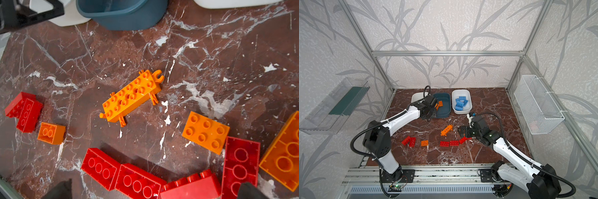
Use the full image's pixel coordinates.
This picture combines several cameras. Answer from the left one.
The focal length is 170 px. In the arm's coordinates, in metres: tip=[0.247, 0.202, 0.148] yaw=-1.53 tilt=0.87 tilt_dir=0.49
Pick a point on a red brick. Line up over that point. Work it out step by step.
Red brick: pixel (191, 192)
Spot straight below the gripper: (201, 166)
Gap right in the picture ≈ -0.006 m
Gap up in the picture ≈ -0.023 m
Picture right, in the arm's axes = (cos(yaw), sin(yaw)) = (cos(-1.53), sin(-1.53)) = (0.041, -0.999)
Picture up, in the arm's axes = (-sin(yaw), cos(yaw)) = (0.999, 0.041)
Move = gap right × picture right + gap up × picture up = -0.006 × (0.041, -0.999) + (-0.023) × (0.999, 0.041) = (-0.023, 0.005) m
New position = tip + move = (0.247, 0.202) + (-0.023, 0.005) = (0.224, 0.207) m
Distance to move = √((-0.023)² + 0.005²) = 0.024 m
Lined up before moving (within 0.02 m)? 0.024 ≥ 0.02, so no
